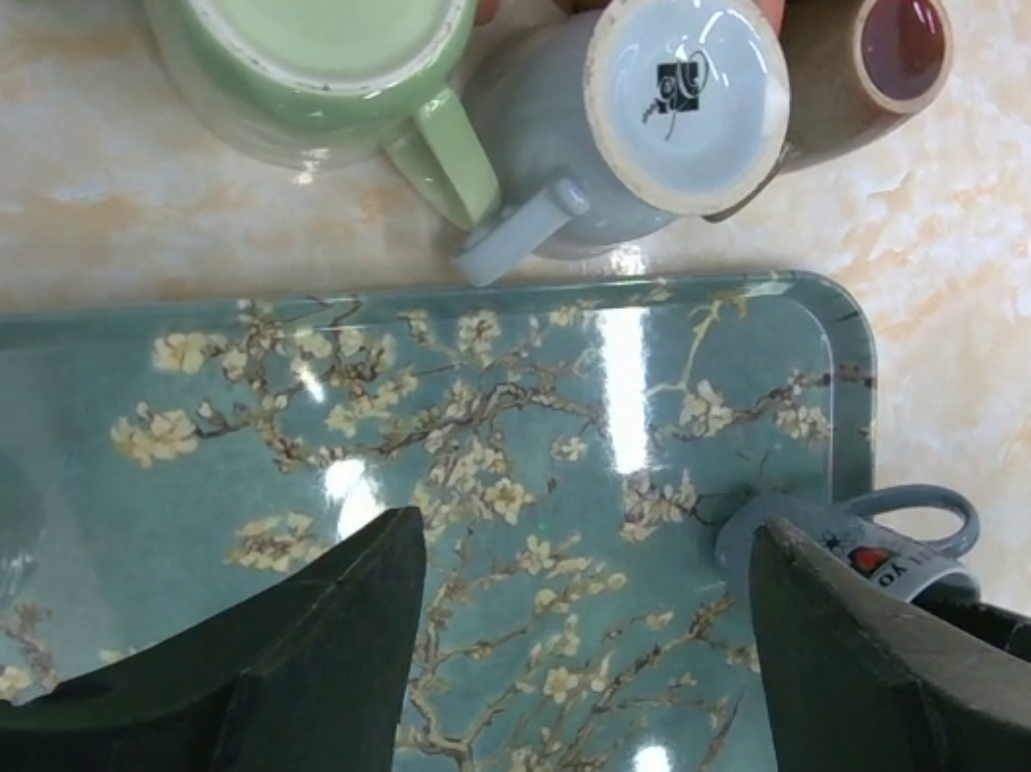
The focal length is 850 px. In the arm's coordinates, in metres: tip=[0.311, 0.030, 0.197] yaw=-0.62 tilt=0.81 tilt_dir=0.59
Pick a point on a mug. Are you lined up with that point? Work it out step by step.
Mug: pixel (625, 105)
Where the gripper would land, going straight down: (412, 426)
Error right in the picture ≈ 0.047 m
Error up in the picture ≈ 0.098 m
Picture right, in the arm's axes = (cos(yaw), sin(yaw)) = (cos(-0.62), sin(-0.62)) = (0.814, -0.581)
Picture up, in the arm's axes = (-sin(yaw), cos(yaw)) = (0.581, 0.814)
Move = error right × picture right + error up × picture up = 0.047 × (0.814, -0.581) + 0.098 × (0.581, 0.814) = (0.095, 0.052) m
Goal = tip + move = (0.311, 0.030) + (0.095, 0.052) = (0.406, 0.082) m
Distance to move = √(0.095² + 0.052²) = 0.108 m
Lined up (within 0.02 m)? 0.108 ≥ 0.02, so no
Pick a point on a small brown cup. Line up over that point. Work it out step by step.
Small brown cup: pixel (868, 34)
Where the gripper would land, going straight down: (412, 426)
Error right in the picture ≈ 0.131 m
Error up in the picture ≈ 0.129 m
Picture right, in the arm's axes = (cos(yaw), sin(yaw)) = (cos(-0.62), sin(-0.62)) = (0.814, -0.581)
Picture up, in the arm's axes = (-sin(yaw), cos(yaw)) = (0.581, 0.814)
Move = error right × picture right + error up × picture up = 0.131 × (0.814, -0.581) + 0.129 × (0.581, 0.814) = (0.182, 0.029) m
Goal = tip + move = (0.311, 0.030) + (0.182, 0.029) = (0.493, 0.059) m
Distance to move = √(0.182² + 0.029²) = 0.184 m
Lined up already (within 0.02 m)? 0.184 ≥ 0.02, so no
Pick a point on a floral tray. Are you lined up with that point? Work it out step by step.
Floral tray: pixel (146, 448)
Where the gripper would land, going straight down: (412, 426)
Error right in the picture ≈ -0.088 m
Error up in the picture ≈ -0.004 m
Picture right, in the arm's axes = (cos(yaw), sin(yaw)) = (cos(-0.62), sin(-0.62)) = (0.814, -0.581)
Picture up, in the arm's axes = (-sin(yaw), cos(yaw)) = (0.581, 0.814)
Move = error right × picture right + error up × picture up = -0.088 × (0.814, -0.581) + (-0.004) × (0.581, 0.814) = (-0.074, 0.048) m
Goal = tip + move = (0.311, 0.030) + (-0.074, 0.048) = (0.237, 0.078) m
Distance to move = √((-0.074)² + 0.048²) = 0.088 m
Lined up (within 0.02 m)? 0.088 ≥ 0.02, so no
